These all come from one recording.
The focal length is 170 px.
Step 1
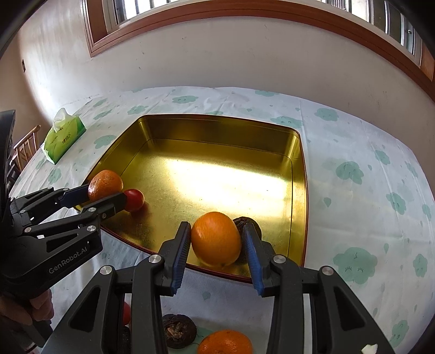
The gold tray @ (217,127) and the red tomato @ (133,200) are 14.1 centimeters apart.
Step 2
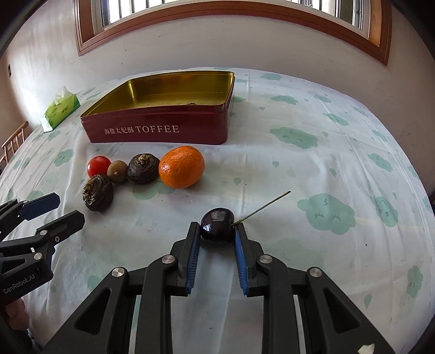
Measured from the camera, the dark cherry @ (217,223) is 11.1 centimeters away.
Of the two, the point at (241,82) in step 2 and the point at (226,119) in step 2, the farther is the point at (241,82) in step 2.
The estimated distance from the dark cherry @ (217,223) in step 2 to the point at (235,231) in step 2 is 1.3 centimeters.
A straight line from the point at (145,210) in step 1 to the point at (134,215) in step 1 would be 1.5 centimeters long.
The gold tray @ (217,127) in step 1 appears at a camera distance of 21.7 centimeters.
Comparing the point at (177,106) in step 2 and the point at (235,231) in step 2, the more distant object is the point at (177,106) in step 2.
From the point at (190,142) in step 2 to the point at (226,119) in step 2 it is 5.3 centimeters.
